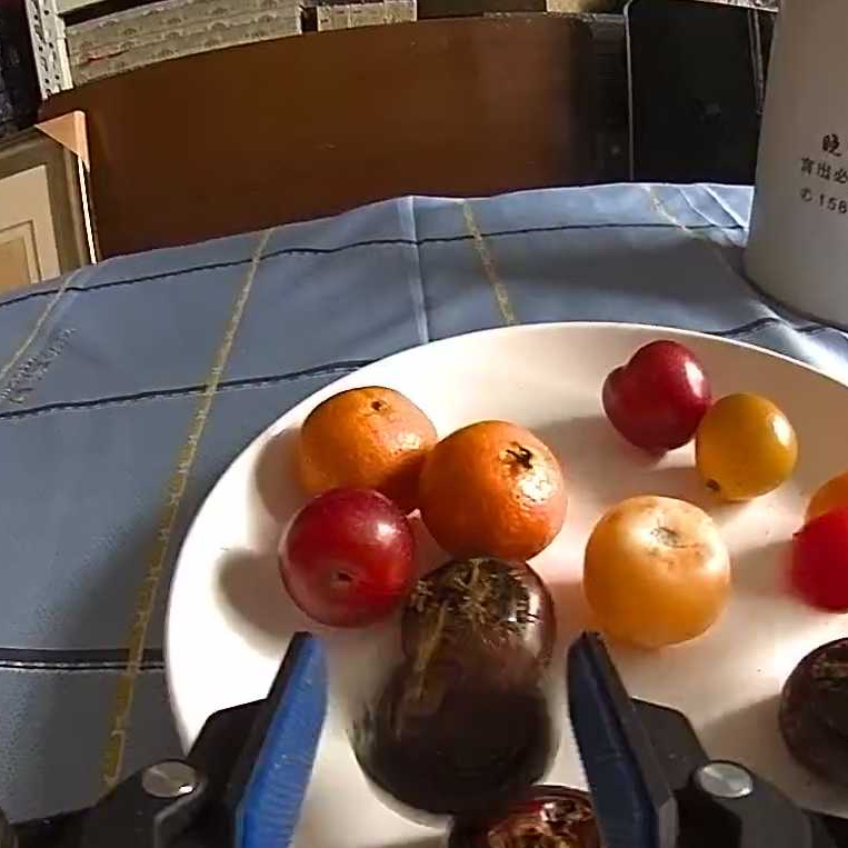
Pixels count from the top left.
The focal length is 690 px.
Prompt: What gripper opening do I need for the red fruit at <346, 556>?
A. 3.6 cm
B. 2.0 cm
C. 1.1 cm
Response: A. 3.6 cm

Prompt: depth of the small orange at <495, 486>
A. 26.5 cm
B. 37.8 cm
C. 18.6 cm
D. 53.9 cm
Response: C. 18.6 cm

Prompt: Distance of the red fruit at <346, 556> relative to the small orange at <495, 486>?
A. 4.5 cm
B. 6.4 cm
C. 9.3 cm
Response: A. 4.5 cm

